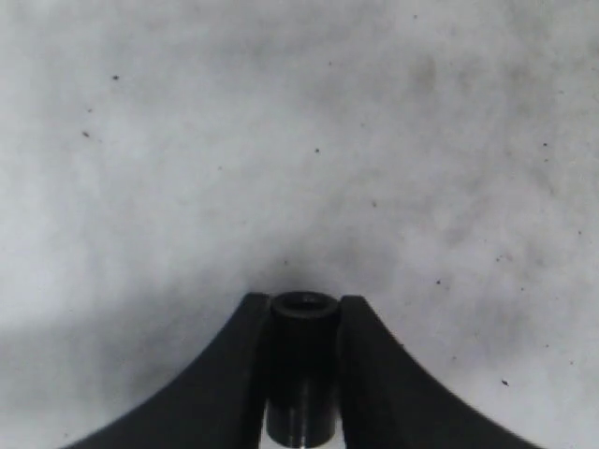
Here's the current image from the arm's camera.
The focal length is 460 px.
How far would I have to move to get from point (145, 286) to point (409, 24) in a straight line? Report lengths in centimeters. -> about 9.0 cm
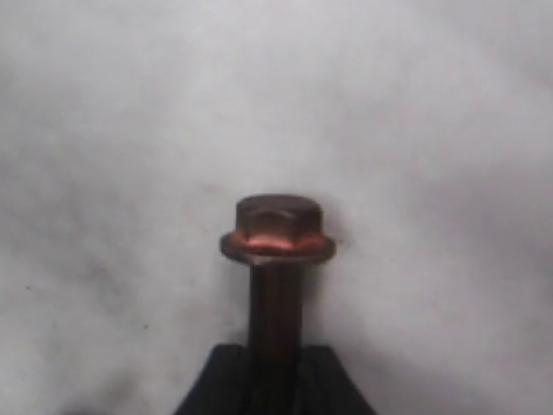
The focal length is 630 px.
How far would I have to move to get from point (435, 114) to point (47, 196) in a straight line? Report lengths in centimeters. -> about 8.0 cm
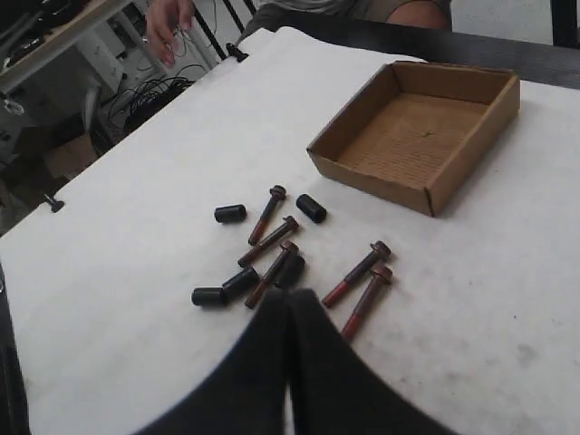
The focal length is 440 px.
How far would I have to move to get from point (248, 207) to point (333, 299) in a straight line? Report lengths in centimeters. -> about 17.3 cm
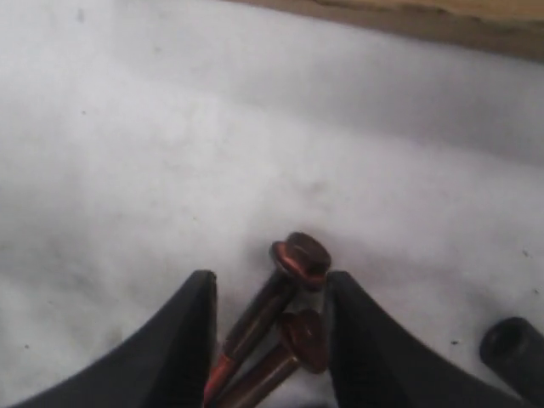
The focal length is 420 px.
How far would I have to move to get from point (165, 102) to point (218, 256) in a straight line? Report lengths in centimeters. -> about 5.7 cm
